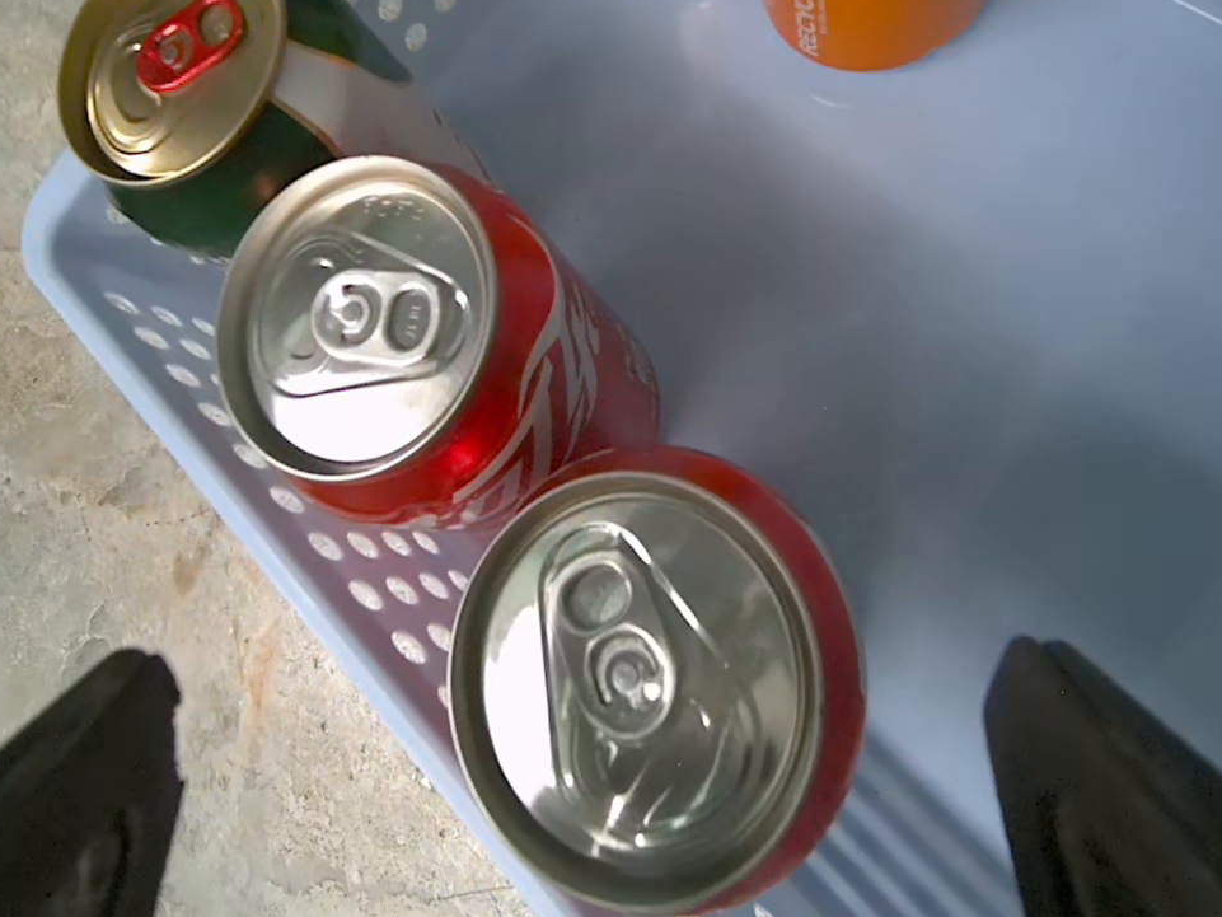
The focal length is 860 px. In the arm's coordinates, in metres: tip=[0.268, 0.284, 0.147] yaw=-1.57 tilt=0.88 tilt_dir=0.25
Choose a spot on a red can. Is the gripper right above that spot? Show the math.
Red can: at (651, 688)
Going straight down, the gripper lands at: (627, 797)
Error right in the image: about 0.004 m
Error up in the image: about 0.013 m
Image right, in the arm's axes = (cos(yaw), sin(yaw)) = (cos(-1.57), sin(-1.57)) = (0.001, -1.000)
Image up, in the arm's axes = (-sin(yaw), cos(yaw)) = (1.000, 0.001)
Move = error right * image right + error up * image up = 0.004 * (0.001, -1.000) + 0.013 * (1.000, 0.001) = (0.013, -0.004) m
New position = tip + move = (0.268, 0.284) + (0.013, -0.004) = (0.281, 0.280) m
Distance to move = sqrt(0.013^2 + (-0.004)^2) = 0.014 m
Lined up (within 0.02 m)? 0.014 < 0.02, so yes
